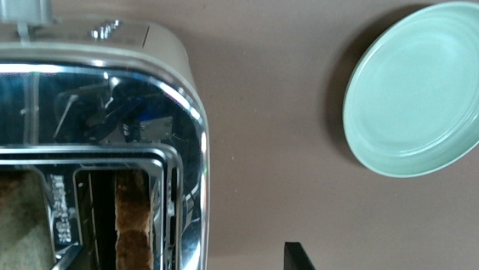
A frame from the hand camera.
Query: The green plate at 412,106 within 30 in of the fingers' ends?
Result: yes
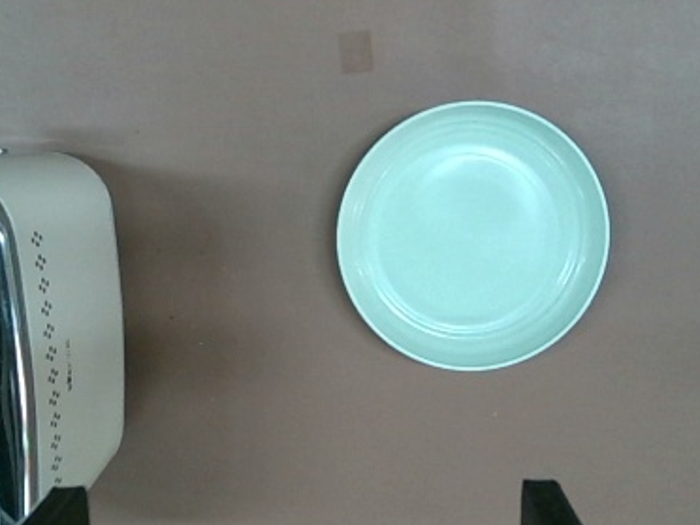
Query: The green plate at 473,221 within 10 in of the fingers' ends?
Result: no
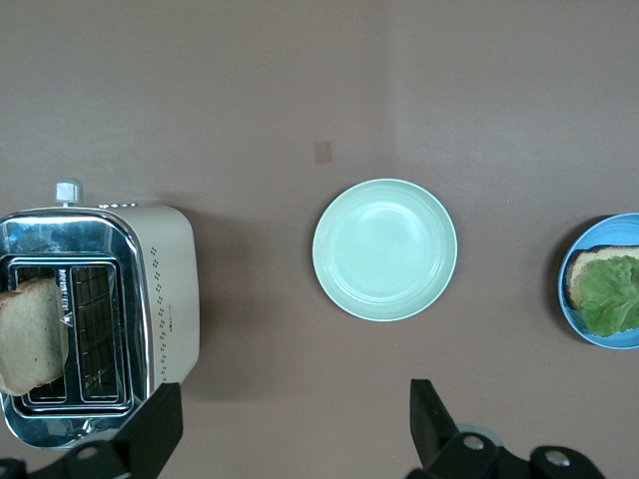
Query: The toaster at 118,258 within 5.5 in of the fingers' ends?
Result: no
